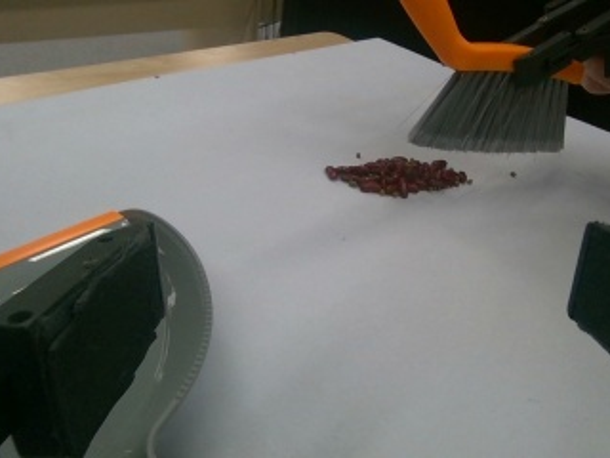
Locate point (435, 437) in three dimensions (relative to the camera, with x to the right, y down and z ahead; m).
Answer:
(0.058, 0.092, 0.180)

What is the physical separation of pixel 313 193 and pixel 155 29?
144.8cm

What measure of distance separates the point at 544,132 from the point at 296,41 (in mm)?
447

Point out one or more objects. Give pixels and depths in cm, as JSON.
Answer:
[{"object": "beans", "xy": [399, 176], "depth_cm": 34.1}, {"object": "grey bristles", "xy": [488, 113], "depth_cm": 29.9}]

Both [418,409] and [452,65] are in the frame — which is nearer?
[418,409]

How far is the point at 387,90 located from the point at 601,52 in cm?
24.7

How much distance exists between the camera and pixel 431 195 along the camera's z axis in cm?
33.2

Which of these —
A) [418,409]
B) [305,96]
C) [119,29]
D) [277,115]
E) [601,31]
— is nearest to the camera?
[418,409]

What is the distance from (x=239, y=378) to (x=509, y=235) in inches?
8.91

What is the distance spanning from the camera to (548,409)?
0.198 m

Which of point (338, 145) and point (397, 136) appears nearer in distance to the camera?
point (338, 145)

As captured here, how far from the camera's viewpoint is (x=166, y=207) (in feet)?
0.900

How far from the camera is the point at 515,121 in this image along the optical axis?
0.998 feet

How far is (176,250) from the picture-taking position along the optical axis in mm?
216

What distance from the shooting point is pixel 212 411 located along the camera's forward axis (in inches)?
6.95

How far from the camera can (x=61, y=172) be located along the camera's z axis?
28.6 cm

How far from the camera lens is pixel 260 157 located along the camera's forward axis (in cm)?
33.8

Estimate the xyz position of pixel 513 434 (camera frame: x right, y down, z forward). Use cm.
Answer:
(9.6, 9.5, 18.6)
